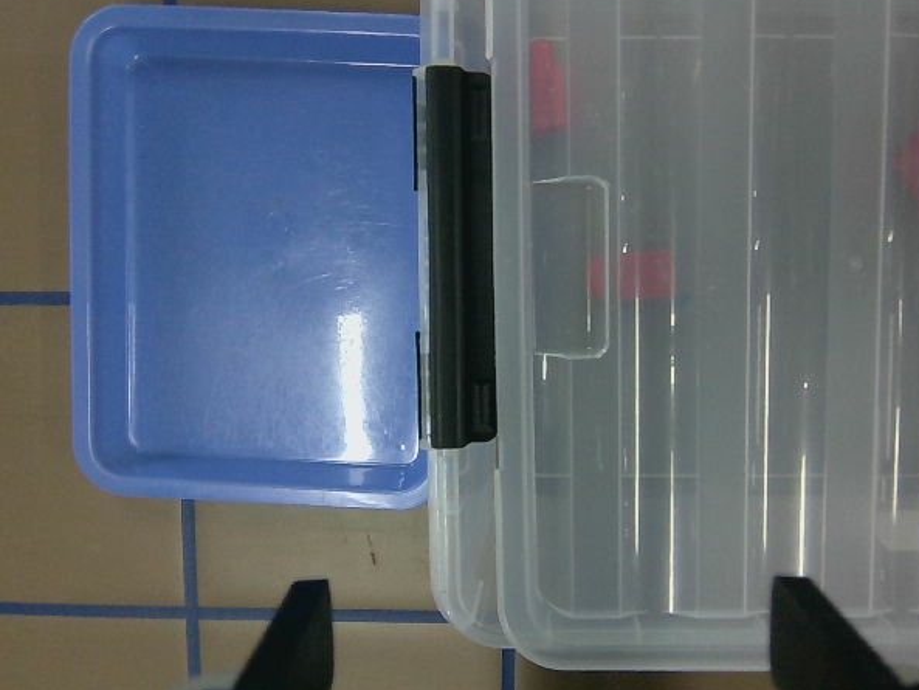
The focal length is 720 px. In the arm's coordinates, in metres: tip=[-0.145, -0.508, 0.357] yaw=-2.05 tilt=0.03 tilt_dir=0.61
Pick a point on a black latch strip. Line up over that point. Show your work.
Black latch strip: at (459, 126)
Where the gripper would land: (529, 361)
Error right in the picture ~ -0.035 m
Error up in the picture ~ 0.134 m
Picture right, in the arm's axes = (cos(yaw), sin(yaw)) = (cos(-2.05), sin(-2.05)) = (-0.461, -0.887)
Picture up, in the arm's axes = (-sin(yaw), cos(yaw)) = (0.887, -0.461)
Move = error right * picture right + error up * picture up = -0.035 * (-0.461, -0.887) + 0.134 * (0.887, -0.461) = (0.135, -0.031) m
New position = tip + move = (-0.145, -0.508) + (0.135, -0.031) = (-0.010, -0.539) m
Length of the move = sqrt(0.135**2 + (-0.031)**2) = 0.139 m
Lined up to begin with (within 0.02 m)? 0.139 >= 0.02, so no
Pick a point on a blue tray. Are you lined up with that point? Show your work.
Blue tray: at (245, 320)
Where the gripper would land: (529, 361)
Error right in the picture ~ -0.204 m
Error up in the picture ~ 0.032 m
Picture right, in the arm's axes = (cos(yaw), sin(yaw)) = (cos(-2.05), sin(-2.05)) = (-0.461, -0.887)
Picture up, in the arm's axes = (-sin(yaw), cos(yaw)) = (0.887, -0.461)
Move = error right * picture right + error up * picture up = -0.204 * (-0.461, -0.887) + 0.032 * (0.887, -0.461) = (0.122, 0.166) m
New position = tip + move = (-0.145, -0.508) + (0.122, 0.166) = (-0.023, -0.342) m
Length of the move = sqrt(0.122**2 + 0.166**2) = 0.206 m
Lined up (within 0.02 m)? 0.206 >= 0.02, so no
